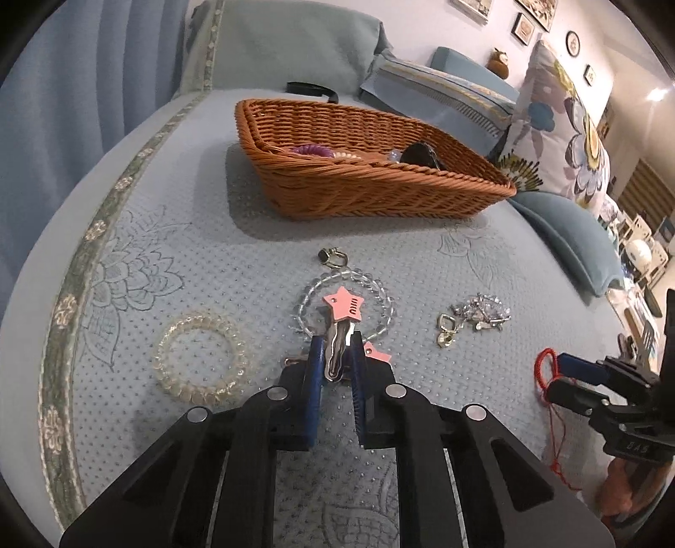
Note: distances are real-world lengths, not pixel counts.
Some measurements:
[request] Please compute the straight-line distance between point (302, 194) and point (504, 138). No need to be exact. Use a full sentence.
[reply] The actual distance between point (302, 194) and point (504, 138) is close to 53cm.
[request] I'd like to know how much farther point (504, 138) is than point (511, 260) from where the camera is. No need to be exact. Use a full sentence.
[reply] The camera's distance to point (504, 138) is greater than its distance to point (511, 260) by 18cm.
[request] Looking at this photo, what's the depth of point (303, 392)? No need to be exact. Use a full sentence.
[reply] From where the picture was taken, point (303, 392) is about 8cm away.
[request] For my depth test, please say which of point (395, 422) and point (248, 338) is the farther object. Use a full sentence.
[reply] Checking point (395, 422) against point (248, 338), the farther from the camera turns out to be point (248, 338).
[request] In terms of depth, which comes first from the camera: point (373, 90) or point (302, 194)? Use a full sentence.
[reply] Of point (373, 90) and point (302, 194), nearest the camera position is point (302, 194).
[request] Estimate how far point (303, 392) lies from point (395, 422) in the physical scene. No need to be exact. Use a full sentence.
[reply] A straight line from point (395, 422) to point (303, 392) would be 3cm long.
